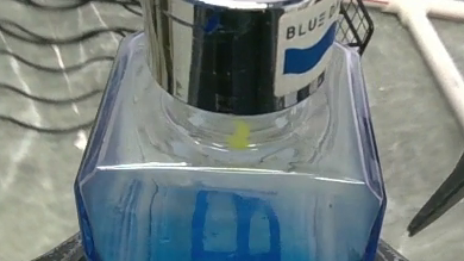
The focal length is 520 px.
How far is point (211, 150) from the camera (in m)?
0.094
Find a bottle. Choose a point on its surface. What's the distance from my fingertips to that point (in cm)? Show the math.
Where the fingertips would meet: pixel (237, 228), depth ≈ 14.9 cm
Bottle: pixel (229, 188), depth ≈ 9.4 cm
Forward = object depth - fingertip depth = 9.4 - 14.9 = -5.5 cm
Right of the fingertips ≈ 0.1 cm
Down from the fingertips ≈ -1.4 cm
Total distance = √(forward² + right² + down²) = √((-5.5)² + 0.1² + (-1.4)²) = 5.7 cm
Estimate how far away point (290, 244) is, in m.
0.098
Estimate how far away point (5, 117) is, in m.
0.418
